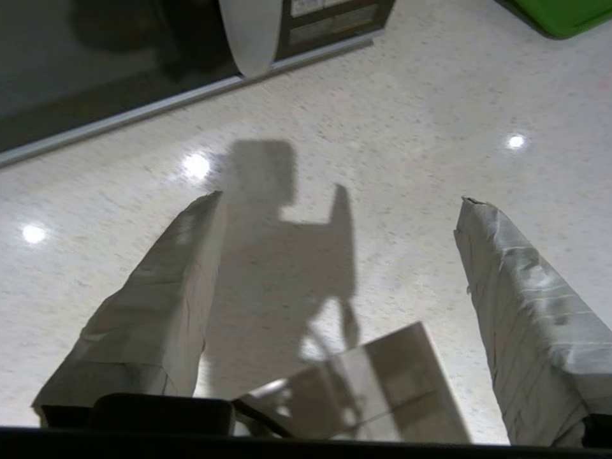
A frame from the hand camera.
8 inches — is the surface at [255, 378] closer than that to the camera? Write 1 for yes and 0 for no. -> 0
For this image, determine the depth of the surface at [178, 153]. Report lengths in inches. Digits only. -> 12.9
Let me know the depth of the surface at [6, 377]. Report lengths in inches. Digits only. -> 11.2
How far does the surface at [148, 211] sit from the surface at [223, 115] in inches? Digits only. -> 3.9
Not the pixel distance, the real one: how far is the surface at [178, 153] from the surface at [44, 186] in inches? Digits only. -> 4.1
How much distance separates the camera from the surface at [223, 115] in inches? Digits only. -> 13.2
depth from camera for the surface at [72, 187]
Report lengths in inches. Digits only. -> 12.3
